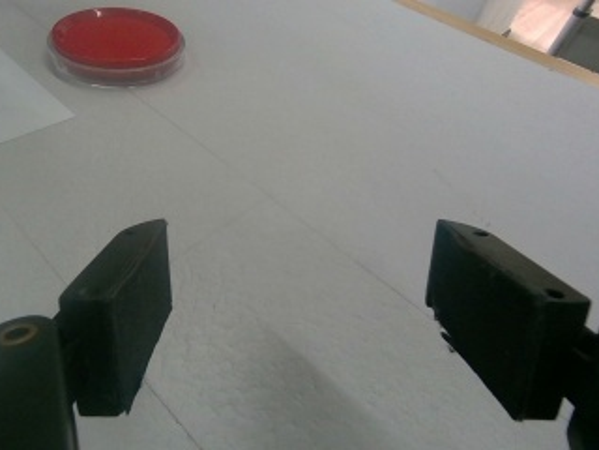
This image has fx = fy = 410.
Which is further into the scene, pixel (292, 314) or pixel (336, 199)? Pixel (336, 199) is further away.
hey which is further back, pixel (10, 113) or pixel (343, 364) Pixel (10, 113) is deeper.
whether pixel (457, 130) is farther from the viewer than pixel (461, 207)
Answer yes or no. yes
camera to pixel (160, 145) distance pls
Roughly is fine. Close to 0.20 metres.
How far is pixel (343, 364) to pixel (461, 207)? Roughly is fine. About 0.11 metres, straight-line.
